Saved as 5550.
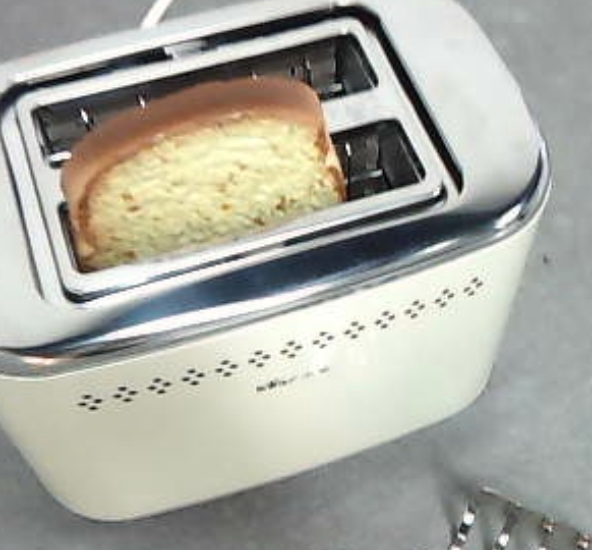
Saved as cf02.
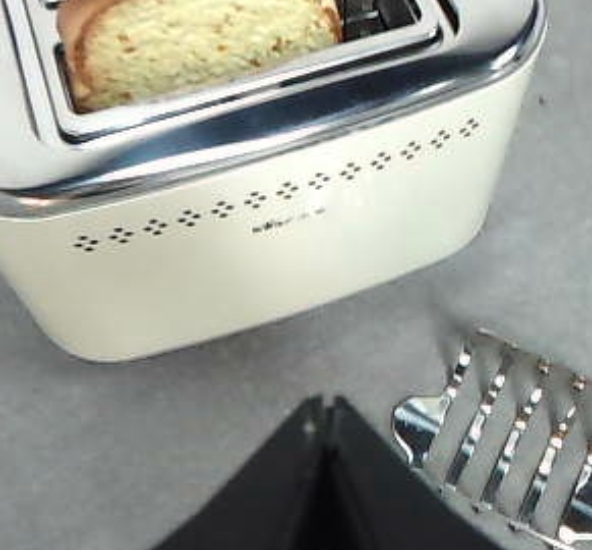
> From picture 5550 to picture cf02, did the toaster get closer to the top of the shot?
Yes
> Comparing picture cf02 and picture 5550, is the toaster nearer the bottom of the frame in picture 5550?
Yes
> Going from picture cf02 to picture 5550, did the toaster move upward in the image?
No
